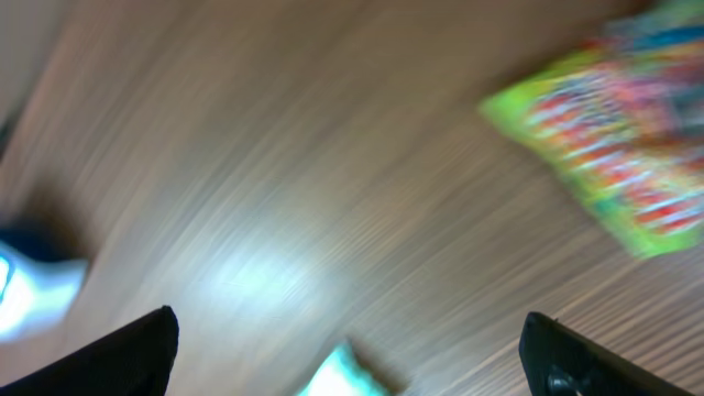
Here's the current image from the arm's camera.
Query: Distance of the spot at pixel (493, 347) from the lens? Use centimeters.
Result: 28.5 cm.
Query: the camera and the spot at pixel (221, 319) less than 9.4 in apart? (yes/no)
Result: No.
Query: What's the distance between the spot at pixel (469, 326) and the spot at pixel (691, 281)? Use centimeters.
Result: 15.0 cm.
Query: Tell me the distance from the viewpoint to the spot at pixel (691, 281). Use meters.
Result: 0.238 m.
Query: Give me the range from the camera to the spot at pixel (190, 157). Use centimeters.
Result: 33.5 cm.
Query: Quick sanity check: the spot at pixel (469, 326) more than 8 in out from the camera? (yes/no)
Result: Yes.
